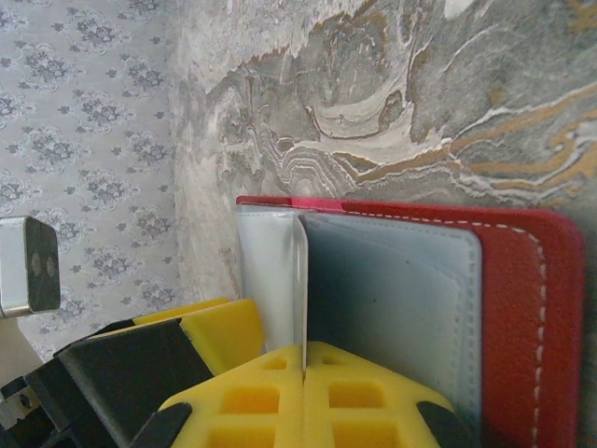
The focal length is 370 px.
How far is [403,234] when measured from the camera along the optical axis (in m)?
0.08

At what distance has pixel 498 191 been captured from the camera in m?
0.06

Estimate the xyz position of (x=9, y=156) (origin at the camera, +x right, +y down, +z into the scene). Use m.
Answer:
(-0.398, -0.093, 0.494)

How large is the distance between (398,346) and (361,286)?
0.02 meters

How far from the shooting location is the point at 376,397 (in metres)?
0.07

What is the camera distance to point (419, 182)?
78mm

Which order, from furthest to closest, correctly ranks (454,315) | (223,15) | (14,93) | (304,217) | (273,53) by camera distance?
(14,93), (223,15), (273,53), (304,217), (454,315)

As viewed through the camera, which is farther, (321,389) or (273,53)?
(273,53)

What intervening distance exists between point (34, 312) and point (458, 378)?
0.17 m

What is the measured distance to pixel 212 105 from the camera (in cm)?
26.4

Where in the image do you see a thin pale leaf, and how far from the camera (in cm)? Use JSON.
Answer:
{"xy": [270, 271], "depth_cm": 14.5}

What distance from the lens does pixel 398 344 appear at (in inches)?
3.18

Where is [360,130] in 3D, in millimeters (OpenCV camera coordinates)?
(16, -25, 97)

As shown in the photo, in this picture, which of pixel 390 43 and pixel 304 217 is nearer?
pixel 390 43

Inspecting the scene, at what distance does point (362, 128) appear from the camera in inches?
3.79

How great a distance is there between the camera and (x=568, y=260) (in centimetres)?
4.9

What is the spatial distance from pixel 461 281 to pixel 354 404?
33mm
